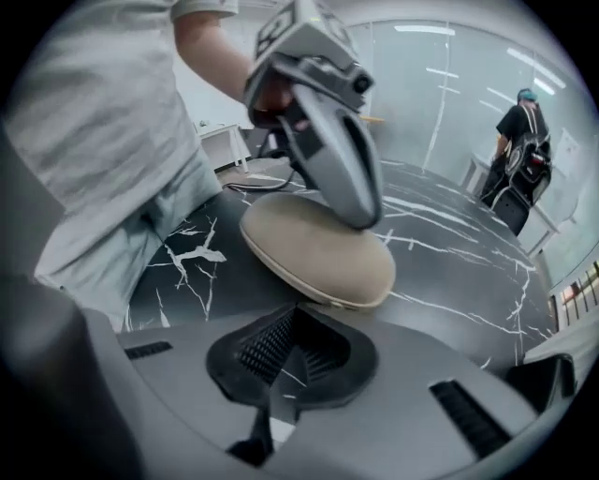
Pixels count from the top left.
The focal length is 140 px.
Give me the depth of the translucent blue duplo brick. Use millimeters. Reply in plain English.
There isn't a translucent blue duplo brick in this view.
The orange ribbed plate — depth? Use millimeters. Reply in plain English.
I'd need a view that shows the orange ribbed plate, and this one doesn't.
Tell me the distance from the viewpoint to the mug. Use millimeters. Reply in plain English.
There isn't a mug in this view.
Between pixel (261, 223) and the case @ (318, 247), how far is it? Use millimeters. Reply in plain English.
Estimated: 54 millimeters.
